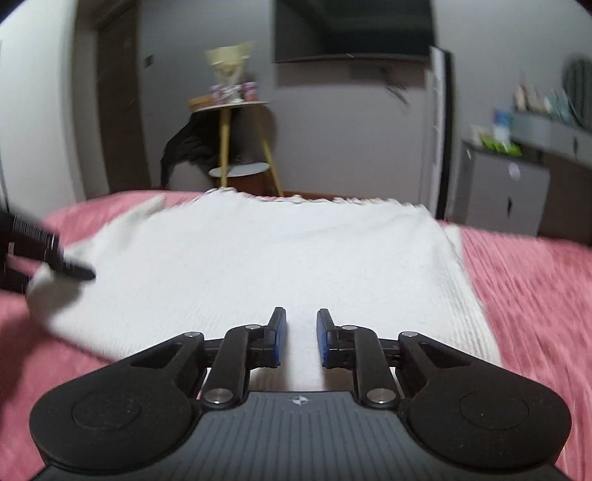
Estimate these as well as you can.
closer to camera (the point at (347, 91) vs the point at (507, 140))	the point at (507, 140)
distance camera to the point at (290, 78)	149 cm
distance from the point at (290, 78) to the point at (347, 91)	38 cm
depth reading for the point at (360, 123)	149 cm
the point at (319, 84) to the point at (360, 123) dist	35 cm
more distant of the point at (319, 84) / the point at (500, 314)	the point at (319, 84)
